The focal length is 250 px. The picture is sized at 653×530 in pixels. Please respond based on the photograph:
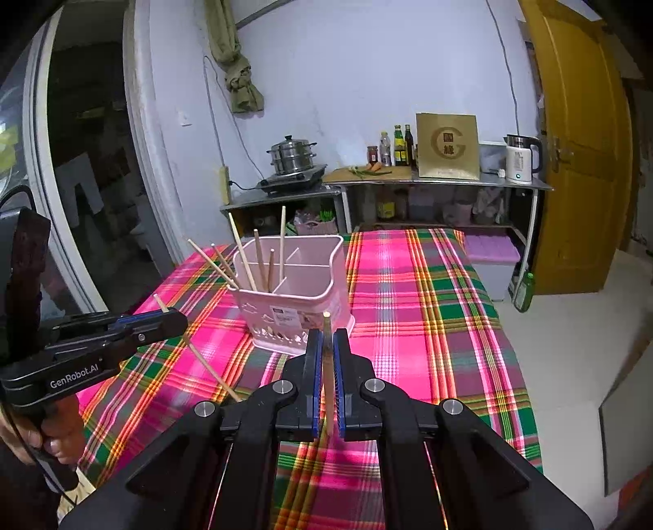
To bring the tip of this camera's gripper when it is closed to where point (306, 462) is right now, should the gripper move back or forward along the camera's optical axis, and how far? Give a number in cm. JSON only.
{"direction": "forward", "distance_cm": 7.7}

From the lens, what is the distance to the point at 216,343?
1.262ft

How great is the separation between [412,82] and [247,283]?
151.3 cm

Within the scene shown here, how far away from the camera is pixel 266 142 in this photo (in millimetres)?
1565

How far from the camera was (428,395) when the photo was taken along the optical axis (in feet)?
0.813

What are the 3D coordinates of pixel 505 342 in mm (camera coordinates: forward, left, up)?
(276, -253, -96)

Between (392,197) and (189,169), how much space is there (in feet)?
3.840

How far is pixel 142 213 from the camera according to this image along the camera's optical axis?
1569 mm

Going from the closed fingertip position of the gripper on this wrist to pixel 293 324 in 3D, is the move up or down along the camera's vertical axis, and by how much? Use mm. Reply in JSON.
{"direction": "down", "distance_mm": 27}

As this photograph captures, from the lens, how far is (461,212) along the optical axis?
4.286ft

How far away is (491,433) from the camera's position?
0.049 metres

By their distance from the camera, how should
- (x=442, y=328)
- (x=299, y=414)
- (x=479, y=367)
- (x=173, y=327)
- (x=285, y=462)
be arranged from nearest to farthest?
(x=299, y=414) < (x=173, y=327) < (x=285, y=462) < (x=479, y=367) < (x=442, y=328)

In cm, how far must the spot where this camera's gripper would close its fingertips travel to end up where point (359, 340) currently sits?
22.9

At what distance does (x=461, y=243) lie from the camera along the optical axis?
557 mm

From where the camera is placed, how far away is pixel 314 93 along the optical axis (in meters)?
1.298

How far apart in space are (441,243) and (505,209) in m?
1.114

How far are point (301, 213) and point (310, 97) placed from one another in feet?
2.626

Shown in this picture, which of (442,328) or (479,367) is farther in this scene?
(442,328)

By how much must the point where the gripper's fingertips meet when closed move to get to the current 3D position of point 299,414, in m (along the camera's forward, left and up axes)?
(-0.061, 0.009, -0.006)

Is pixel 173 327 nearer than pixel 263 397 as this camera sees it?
No

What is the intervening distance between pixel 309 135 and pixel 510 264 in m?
1.447

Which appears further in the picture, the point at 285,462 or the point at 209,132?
the point at 209,132

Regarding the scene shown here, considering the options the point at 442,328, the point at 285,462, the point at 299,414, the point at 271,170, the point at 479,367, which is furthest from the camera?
the point at 271,170

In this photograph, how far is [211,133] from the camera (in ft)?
3.946

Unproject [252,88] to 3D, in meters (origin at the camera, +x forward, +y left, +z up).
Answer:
(1.313, 0.496, 1.263)

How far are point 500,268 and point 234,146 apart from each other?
5.719 feet

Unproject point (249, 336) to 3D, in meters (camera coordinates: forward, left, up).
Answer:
(0.394, 0.124, -0.103)
